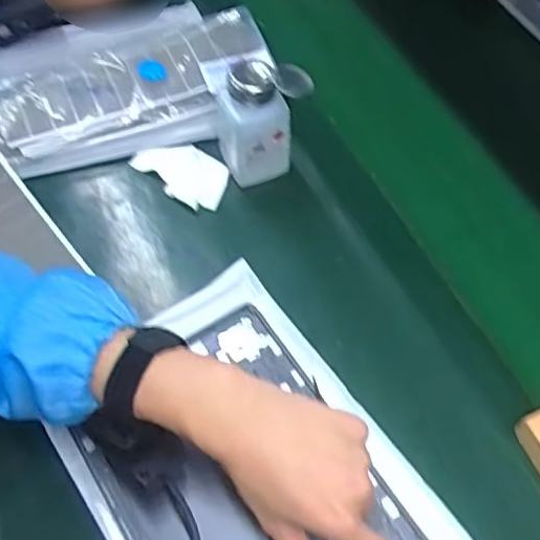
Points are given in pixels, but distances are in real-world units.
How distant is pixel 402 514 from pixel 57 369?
0.250 metres

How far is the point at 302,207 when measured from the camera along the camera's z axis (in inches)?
23.33

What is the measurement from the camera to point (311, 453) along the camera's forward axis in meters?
0.360

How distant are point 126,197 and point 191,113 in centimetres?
10.6

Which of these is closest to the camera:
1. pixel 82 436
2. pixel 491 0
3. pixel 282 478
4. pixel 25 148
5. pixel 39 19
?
pixel 282 478

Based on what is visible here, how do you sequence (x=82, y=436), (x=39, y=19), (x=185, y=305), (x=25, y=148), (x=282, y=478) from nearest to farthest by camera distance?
(x=282, y=478)
(x=82, y=436)
(x=185, y=305)
(x=25, y=148)
(x=39, y=19)

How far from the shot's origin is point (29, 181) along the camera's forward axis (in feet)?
1.919

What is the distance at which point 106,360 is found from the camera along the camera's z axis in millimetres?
378

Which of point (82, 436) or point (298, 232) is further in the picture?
point (298, 232)

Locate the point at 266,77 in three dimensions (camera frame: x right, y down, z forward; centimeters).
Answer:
(-0.2, -15.8, 51.1)

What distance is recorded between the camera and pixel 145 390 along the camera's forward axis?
366 mm

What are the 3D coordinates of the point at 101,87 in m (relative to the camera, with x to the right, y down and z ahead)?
(-0.162, -0.175, 0.607)

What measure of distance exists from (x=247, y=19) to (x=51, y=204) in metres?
0.282

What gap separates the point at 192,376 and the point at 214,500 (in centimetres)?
10.7

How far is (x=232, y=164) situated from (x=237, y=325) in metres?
0.179

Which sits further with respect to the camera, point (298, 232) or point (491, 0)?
point (491, 0)

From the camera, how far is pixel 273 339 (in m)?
0.495

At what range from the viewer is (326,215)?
59.3cm

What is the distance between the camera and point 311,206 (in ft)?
1.943

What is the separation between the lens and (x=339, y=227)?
0.593 meters

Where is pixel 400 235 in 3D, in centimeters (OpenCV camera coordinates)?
(12.6, -3.3, 59.1)

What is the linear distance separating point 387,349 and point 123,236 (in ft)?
0.870

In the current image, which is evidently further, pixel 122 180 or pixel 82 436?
pixel 122 180
